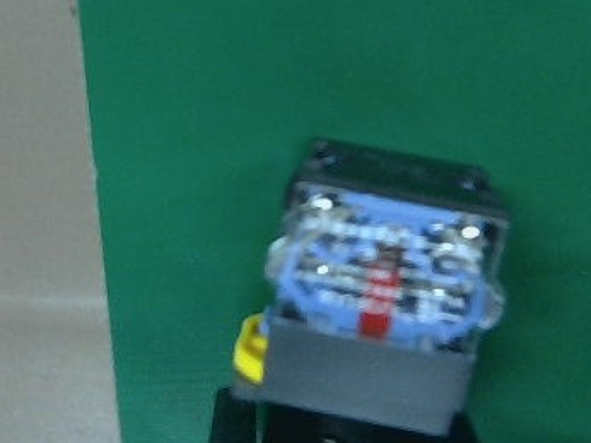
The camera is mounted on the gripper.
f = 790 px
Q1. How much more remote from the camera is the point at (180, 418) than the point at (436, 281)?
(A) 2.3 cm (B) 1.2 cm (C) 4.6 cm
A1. (C) 4.6 cm

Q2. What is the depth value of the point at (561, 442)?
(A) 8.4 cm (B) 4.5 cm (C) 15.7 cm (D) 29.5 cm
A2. (C) 15.7 cm

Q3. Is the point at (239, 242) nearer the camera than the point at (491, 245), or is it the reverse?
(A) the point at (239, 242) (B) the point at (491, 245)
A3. (B) the point at (491, 245)

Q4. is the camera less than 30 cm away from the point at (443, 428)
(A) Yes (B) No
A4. (A) Yes

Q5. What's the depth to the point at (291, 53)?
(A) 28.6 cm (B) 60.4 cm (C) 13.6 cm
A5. (C) 13.6 cm

